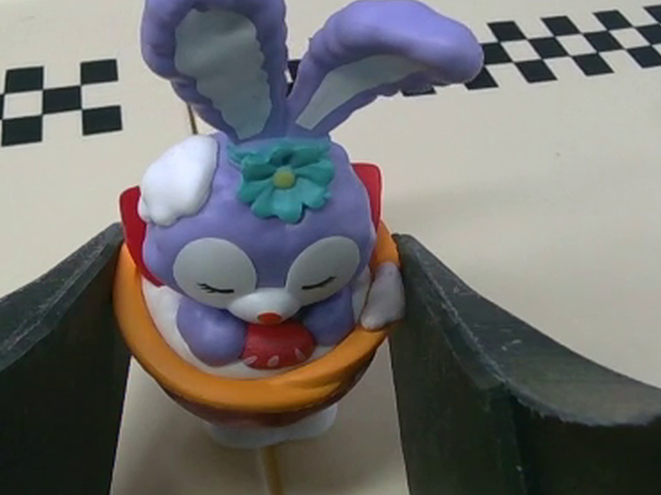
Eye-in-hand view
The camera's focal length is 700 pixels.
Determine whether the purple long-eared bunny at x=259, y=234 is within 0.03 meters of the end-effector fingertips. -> No
